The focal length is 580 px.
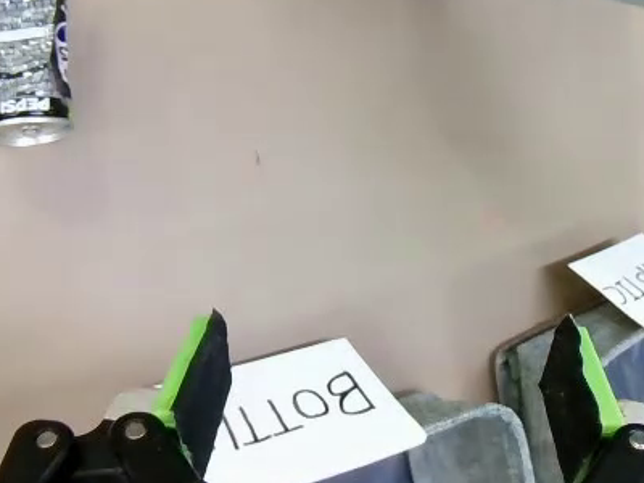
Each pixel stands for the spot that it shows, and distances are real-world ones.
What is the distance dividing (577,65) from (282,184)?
445 mm

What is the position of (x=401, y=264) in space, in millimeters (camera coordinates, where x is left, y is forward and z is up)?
(-64, 466, -19)

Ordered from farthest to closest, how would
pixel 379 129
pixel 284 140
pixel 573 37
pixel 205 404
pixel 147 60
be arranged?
pixel 573 37 > pixel 379 129 > pixel 284 140 > pixel 147 60 > pixel 205 404

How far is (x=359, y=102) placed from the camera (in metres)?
0.454

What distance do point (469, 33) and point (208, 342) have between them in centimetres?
49.5

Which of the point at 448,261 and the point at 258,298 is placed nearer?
the point at 258,298

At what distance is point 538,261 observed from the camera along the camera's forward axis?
56.3cm

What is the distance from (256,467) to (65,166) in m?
0.206

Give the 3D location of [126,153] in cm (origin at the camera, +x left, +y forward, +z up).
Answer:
(12.4, 35.1, 5.4)

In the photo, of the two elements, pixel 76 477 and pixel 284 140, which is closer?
pixel 76 477

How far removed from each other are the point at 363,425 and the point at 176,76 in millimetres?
250

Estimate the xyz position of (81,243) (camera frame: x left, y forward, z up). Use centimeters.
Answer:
(14.5, 33.3, -0.3)

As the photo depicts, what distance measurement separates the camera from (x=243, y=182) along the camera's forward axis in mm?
395

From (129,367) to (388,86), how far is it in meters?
0.301

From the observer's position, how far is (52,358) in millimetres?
317

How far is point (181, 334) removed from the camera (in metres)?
0.363

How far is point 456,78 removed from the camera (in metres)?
0.519

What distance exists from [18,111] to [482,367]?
425mm

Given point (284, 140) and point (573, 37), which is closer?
point (284, 140)

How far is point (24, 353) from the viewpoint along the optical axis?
1.011 ft

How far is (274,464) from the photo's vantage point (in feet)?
0.906

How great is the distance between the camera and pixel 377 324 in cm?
44.8

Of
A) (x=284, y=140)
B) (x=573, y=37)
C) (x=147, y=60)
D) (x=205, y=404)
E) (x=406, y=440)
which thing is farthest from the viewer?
(x=573, y=37)
